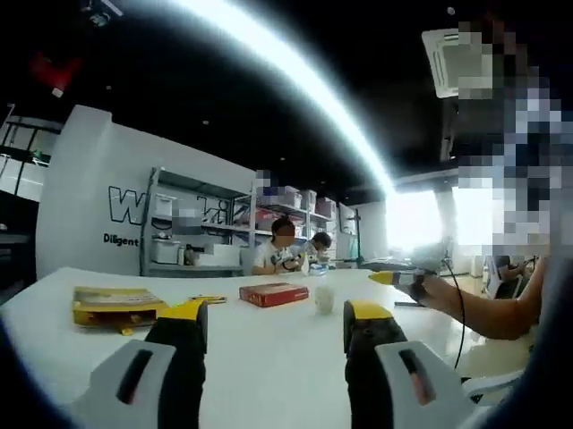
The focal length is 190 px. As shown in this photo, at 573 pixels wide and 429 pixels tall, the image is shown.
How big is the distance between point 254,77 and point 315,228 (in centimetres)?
345.2

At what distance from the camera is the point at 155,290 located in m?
0.611

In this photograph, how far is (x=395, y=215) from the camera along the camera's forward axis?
14.013ft

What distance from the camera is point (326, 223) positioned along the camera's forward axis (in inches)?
190.41

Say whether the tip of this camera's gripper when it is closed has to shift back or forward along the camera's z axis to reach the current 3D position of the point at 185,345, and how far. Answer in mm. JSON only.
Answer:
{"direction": "back", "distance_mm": 66}

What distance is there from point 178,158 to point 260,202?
1.580m

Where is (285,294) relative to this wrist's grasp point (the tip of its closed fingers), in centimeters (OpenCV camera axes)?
(1.1, 23.7, 53.5)

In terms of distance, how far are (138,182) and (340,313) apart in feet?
9.165

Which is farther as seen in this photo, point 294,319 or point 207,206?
point 207,206

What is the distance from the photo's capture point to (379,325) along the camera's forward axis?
75 mm

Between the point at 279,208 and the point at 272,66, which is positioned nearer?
the point at 272,66

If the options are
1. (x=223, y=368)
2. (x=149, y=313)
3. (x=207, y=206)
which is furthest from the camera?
(x=207, y=206)

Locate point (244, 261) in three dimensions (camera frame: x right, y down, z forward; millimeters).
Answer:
(-493, 577, 2378)

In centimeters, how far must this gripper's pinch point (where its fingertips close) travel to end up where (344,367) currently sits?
24.3

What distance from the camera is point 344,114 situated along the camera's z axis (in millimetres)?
2201

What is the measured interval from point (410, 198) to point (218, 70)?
4.903 m

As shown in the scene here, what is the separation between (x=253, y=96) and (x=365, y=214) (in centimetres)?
413.1

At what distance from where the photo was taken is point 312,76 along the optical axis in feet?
5.379

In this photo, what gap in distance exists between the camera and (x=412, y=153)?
125.97 inches

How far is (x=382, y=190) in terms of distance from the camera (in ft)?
15.247

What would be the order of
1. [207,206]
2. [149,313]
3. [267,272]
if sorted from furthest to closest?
[207,206] > [267,272] > [149,313]

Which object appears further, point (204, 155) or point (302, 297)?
point (204, 155)

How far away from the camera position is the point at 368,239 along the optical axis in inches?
181.26

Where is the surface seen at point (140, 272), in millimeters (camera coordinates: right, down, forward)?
(-1901, 736, 1911)

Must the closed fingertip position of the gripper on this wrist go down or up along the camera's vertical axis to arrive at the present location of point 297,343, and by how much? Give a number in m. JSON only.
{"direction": "down", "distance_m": 0.215}

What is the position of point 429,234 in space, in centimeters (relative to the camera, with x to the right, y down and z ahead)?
(349.9, 42.1, 350.1)

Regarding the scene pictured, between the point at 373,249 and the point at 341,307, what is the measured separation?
441.3 cm
